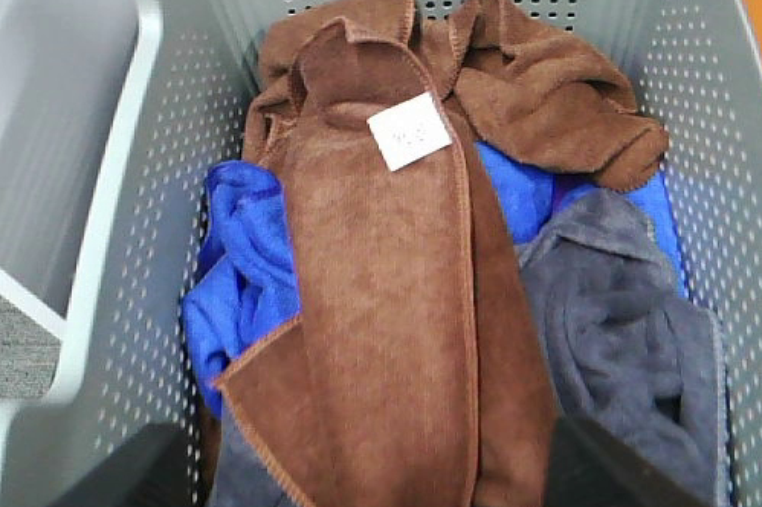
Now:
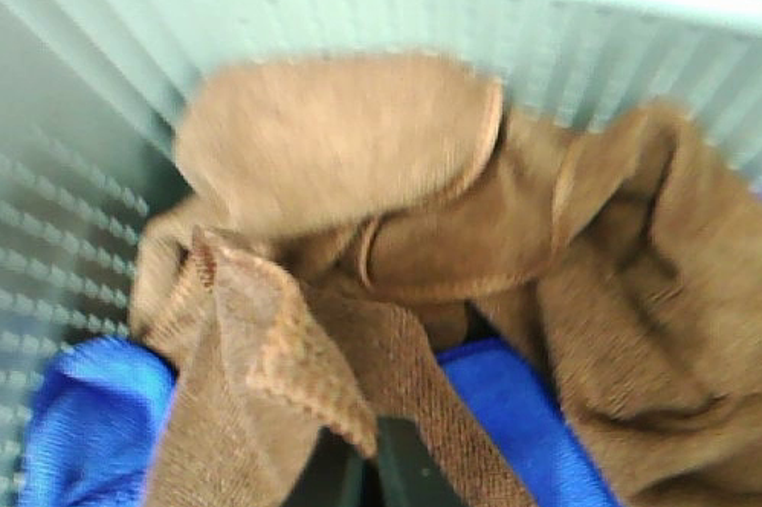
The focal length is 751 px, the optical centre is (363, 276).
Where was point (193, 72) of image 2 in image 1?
[262, 31]
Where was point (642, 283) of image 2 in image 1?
[502, 70]
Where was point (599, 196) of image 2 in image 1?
[467, 28]
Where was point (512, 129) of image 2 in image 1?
[422, 23]
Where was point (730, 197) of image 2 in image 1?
[532, 26]
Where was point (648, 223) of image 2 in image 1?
[499, 49]
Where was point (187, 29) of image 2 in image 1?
[260, 1]
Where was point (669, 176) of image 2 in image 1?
[499, 18]
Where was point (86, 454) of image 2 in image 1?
[242, 194]
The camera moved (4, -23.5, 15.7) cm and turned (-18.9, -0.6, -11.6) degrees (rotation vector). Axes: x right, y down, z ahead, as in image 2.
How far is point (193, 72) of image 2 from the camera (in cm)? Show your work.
Same point in image 1: (262, 31)
Lens distortion: small
With the camera's turn undone = (262, 31) rotated by (18.9, 0.6, 11.6) degrees = (341, -306)
Parallax in y = -306 − 72 = -378 px
Pixels from centre = -306 − 276 = -582 px
Depth = (focal length × move down − pixels from centre × move ahead) ÷ parallax = (751 × (-23.5) − (-582) × 15.7) ÷ (-378) = (-17648.5 − (-9137.4)) ÷ (-378) = -8511.1 ÷ (-378) = 22.5 cm
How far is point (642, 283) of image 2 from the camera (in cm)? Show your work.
Same point in image 1: (502, 70)
Lens distortion: small
With the camera's turn undone = (502, 70) rotated by (18.9, 0.6, 11.6) degrees = (605, -193)
Parallax in y = -193 − 283 = -476 px
Pixels from centre = -193 − 276 = -469 px
Depth = (focal length × move down − pixels from centre × move ahead) ÷ parallax = (751 × (-23.5) − (-469) × 15.7) ÷ (-476) = (-17648.5 − (-7363.3)) ÷ (-476) = -10285.2 ÷ (-476) = 21.6 cm
